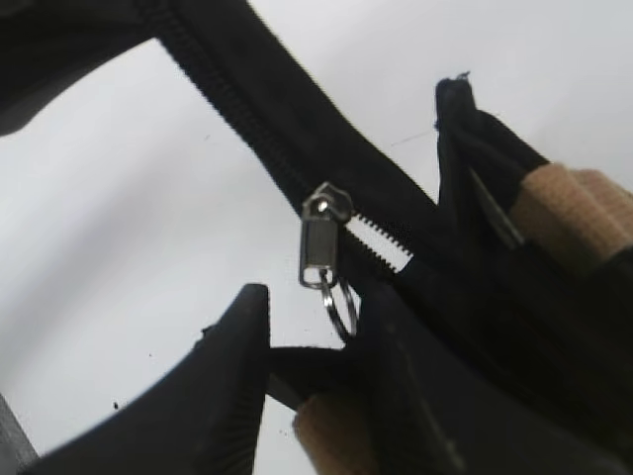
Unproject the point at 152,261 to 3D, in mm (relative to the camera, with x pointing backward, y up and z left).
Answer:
(-372, -32, 127)

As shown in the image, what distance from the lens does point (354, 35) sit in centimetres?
36.6

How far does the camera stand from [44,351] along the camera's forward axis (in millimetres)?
385

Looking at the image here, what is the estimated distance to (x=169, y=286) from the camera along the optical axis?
361mm

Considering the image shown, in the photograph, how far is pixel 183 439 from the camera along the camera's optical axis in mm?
61

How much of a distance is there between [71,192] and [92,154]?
3.7cm

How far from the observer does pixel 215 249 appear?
1.168 feet

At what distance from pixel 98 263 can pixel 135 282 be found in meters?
0.04

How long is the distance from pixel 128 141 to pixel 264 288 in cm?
34.9

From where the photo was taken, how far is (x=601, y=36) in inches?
11.96

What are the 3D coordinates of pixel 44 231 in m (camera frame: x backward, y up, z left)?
(-0.420, -0.010, 0.235)

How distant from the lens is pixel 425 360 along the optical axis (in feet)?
0.27

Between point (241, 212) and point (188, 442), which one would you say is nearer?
point (188, 442)

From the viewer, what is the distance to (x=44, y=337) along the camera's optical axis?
1.274 ft

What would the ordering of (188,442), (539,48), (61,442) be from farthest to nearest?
(61,442) → (539,48) → (188,442)

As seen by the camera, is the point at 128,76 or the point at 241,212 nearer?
the point at 241,212

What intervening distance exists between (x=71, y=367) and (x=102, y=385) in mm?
33
